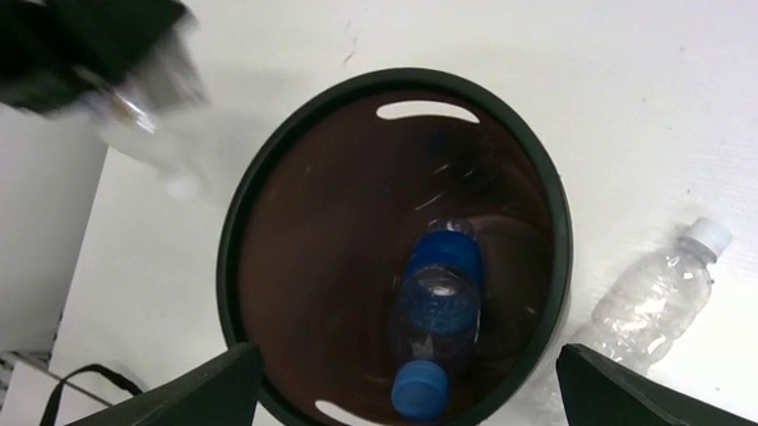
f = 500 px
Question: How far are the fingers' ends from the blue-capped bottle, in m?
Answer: About 0.242 m

